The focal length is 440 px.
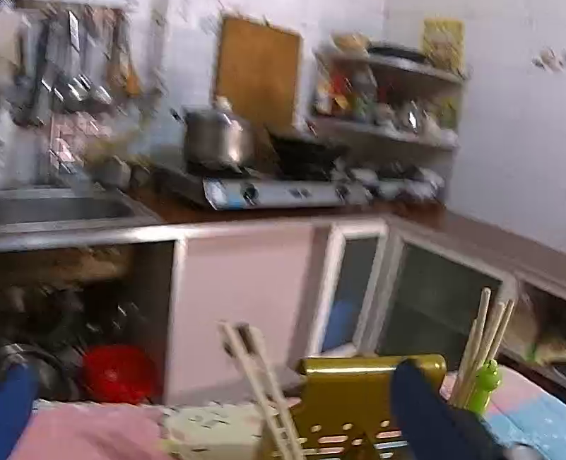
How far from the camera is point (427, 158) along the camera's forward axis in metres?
2.155

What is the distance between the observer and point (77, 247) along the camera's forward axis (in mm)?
967

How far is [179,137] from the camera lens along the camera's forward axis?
1601 millimetres

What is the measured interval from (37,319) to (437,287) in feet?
4.651

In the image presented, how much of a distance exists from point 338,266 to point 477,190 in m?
0.908

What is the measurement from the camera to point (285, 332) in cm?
155.5

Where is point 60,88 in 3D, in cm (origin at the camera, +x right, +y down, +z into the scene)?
(-66.8, -44.6, 117.0)

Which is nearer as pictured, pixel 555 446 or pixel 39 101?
pixel 555 446

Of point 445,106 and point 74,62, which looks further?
point 445,106

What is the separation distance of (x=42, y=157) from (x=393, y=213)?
4.337 ft

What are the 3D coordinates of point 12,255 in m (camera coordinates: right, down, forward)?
(-0.613, 0.056, 0.860)

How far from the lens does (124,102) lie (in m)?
1.373

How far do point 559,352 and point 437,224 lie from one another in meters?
0.700

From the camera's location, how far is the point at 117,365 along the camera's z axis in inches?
47.79

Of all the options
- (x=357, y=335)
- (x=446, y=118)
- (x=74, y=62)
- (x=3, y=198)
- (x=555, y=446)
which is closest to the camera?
(x=555, y=446)

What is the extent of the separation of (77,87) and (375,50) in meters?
1.333

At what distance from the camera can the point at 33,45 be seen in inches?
43.79

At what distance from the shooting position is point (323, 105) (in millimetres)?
1993

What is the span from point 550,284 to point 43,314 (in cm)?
165.2

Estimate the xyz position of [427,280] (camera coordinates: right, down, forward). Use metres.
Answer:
(0.551, 0.186, 1.590)

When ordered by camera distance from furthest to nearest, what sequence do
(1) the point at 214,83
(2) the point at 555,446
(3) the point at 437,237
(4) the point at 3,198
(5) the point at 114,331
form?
(1) the point at 214,83 → (3) the point at 437,237 → (5) the point at 114,331 → (4) the point at 3,198 → (2) the point at 555,446

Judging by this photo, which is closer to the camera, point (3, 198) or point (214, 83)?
point (3, 198)

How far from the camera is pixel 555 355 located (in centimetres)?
122.3
